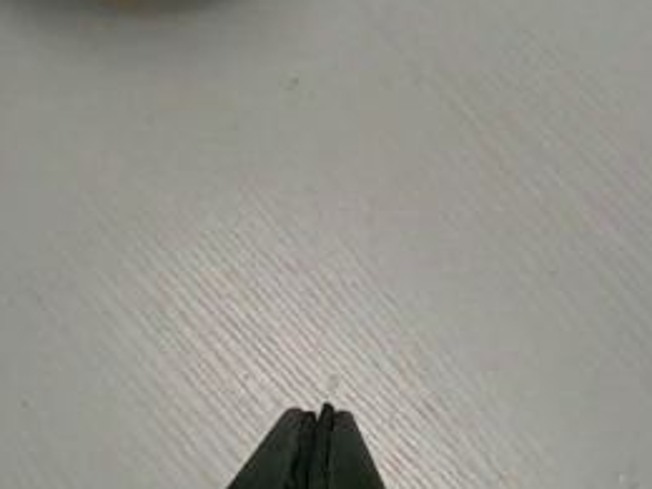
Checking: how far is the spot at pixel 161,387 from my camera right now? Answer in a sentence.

In camera coordinates, the spot at pixel 161,387 has a depth of 32.4 centimetres.

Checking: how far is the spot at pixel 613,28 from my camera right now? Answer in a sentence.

In camera coordinates, the spot at pixel 613,28 has a depth of 39.0 centimetres.

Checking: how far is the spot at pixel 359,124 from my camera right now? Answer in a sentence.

In camera coordinates, the spot at pixel 359,124 has a depth of 36.6 centimetres.

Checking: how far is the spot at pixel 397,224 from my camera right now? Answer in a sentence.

In camera coordinates, the spot at pixel 397,224 has a depth of 35.2 centimetres.

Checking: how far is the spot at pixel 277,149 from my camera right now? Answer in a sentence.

In camera coordinates, the spot at pixel 277,149 has a depth of 35.9 centimetres.

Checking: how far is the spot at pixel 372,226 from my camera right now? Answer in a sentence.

In camera coordinates, the spot at pixel 372,226 has a depth of 35.2 centimetres.

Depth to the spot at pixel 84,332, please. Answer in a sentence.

In this image, the depth of the spot at pixel 84,332 is roughly 32.9 centimetres.

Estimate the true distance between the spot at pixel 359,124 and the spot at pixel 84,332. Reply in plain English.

Straight-line distance, the spot at pixel 359,124 to the spot at pixel 84,332: 12.4 centimetres.

